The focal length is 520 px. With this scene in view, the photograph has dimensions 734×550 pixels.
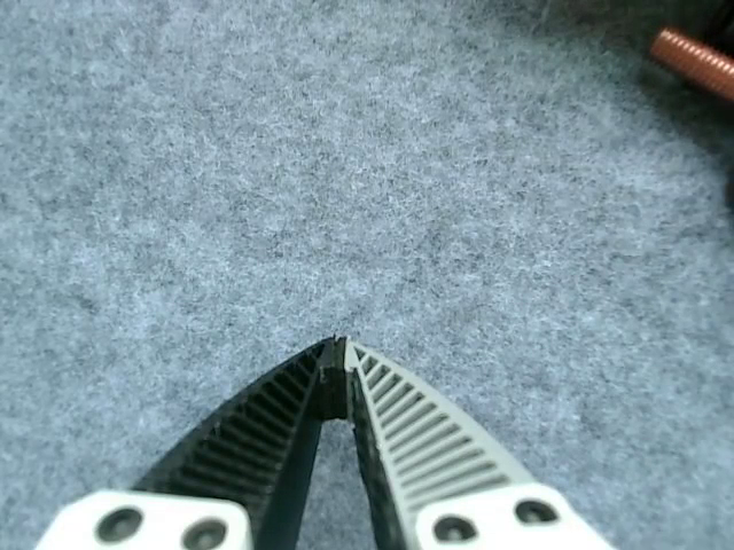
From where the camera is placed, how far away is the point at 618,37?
0.129 metres

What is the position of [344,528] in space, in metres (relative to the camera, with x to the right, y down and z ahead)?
(-0.003, 0.061, 0.122)

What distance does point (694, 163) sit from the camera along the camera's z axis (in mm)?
127

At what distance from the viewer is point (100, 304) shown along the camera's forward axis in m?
0.128

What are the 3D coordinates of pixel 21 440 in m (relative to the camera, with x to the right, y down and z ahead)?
(-0.083, 0.042, 0.127)

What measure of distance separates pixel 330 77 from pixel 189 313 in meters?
0.068

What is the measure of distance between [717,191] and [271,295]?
111 millimetres

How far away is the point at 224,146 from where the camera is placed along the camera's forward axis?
0.130m

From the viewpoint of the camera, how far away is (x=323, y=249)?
5.02 inches

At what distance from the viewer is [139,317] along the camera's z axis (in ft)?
0.419

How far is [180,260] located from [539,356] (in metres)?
0.090

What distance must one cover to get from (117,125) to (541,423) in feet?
0.417

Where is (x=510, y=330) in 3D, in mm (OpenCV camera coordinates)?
(37, 15, 125)

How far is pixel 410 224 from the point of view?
12.8 cm

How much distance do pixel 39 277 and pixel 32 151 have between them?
3.2cm

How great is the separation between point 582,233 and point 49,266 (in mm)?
131

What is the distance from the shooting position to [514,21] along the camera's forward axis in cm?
13.0

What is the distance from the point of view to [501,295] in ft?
0.413
